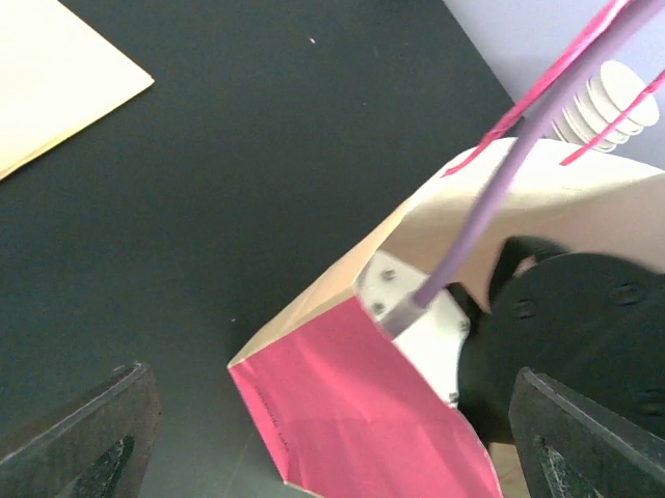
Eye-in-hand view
Find the distance between the spot at <209, 39> and the camera. Roughly is fine. -> 48 cm
Of the spot at <608, 412> and the spot at <278, 180>, which one is farther from the camera? -> the spot at <278, 180>
Tell me how far into the scene the spot at <509, 380> sits, measured from the camera. Roughly is fine. -> 13 cm
Quick one: the spot at <560, 283> or the spot at <303, 240>, which is farther out from the camera? -> the spot at <303, 240>
Camera-to-spot at <206, 341> range? Roughly is fine. -> 36 cm
If you measured straight from the spot at <303, 240> to the spot at <206, 341> with a ruler, what would you get? Roughly is fine. -> 14 cm
In three-dimensional space, how far apart are the spot at <509, 380> and the spot at <560, 283>? Roughly is fine. -> 3 cm
